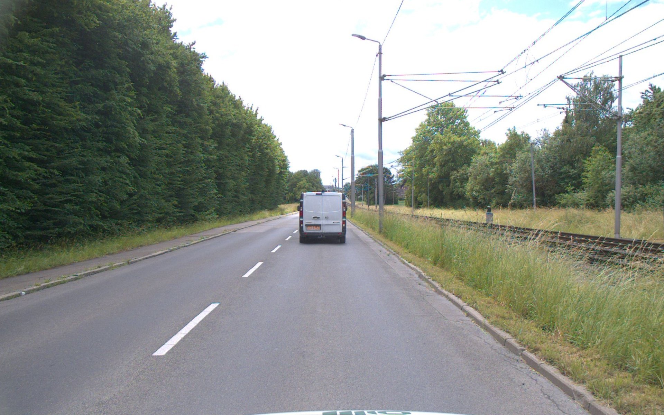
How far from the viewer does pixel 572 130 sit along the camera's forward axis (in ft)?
187

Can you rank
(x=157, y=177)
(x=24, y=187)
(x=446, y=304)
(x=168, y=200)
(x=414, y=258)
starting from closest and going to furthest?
(x=446, y=304), (x=414, y=258), (x=24, y=187), (x=157, y=177), (x=168, y=200)

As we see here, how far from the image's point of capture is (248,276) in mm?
11653

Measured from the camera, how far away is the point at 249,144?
58.9m

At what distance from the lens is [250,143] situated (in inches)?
2311

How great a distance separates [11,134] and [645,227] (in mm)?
27881

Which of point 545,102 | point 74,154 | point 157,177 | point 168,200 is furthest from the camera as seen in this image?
point 168,200

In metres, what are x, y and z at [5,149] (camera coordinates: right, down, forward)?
(-8.79, -1.38, 14.78)

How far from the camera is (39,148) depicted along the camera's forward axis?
17.4m

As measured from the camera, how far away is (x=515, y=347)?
6.08m

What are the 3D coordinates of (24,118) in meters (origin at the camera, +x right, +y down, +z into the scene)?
(-9.42, -2.46, 16.80)

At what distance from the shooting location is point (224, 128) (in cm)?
4805

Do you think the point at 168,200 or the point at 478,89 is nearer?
the point at 478,89

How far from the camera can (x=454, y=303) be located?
8793 millimetres

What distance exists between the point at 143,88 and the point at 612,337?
26076mm

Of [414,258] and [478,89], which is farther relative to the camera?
[478,89]

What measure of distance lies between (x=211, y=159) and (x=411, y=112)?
20.9 metres

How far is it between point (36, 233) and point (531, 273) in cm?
1573

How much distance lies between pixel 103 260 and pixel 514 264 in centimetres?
1276

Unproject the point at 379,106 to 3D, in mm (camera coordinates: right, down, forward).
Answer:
(1970, -4403, 26440)

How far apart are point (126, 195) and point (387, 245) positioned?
1187 centimetres

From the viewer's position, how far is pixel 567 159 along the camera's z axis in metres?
59.3

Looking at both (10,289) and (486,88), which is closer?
(10,289)
